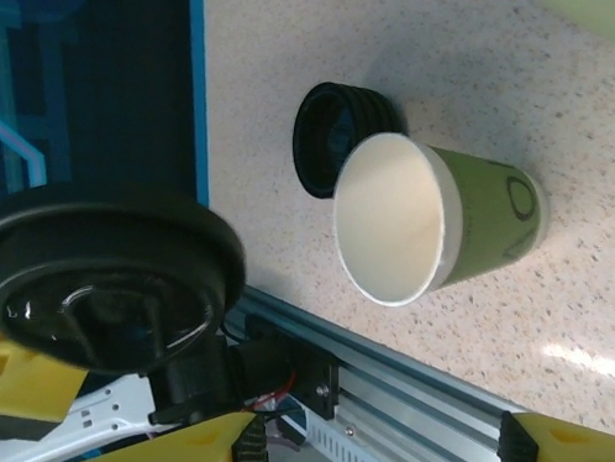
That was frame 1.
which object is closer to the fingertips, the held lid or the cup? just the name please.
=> The held lid
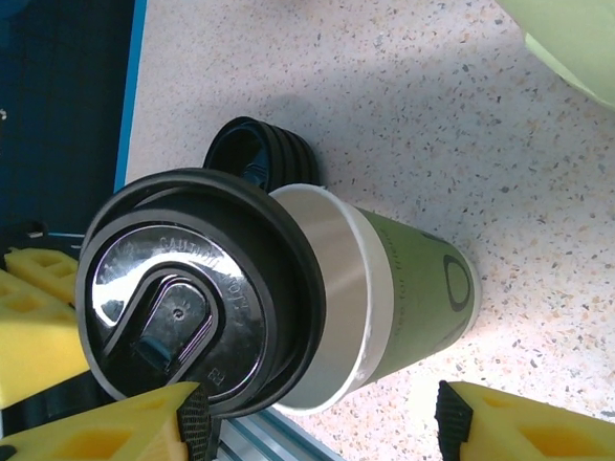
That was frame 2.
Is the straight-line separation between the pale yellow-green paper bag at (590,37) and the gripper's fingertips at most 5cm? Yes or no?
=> No
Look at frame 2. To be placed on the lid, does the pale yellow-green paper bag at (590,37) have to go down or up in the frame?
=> Down
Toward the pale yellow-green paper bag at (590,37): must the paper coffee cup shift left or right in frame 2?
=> Right
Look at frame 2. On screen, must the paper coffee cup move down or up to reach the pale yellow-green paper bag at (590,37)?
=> Up
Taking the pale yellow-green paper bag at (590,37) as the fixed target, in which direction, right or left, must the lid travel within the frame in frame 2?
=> Right
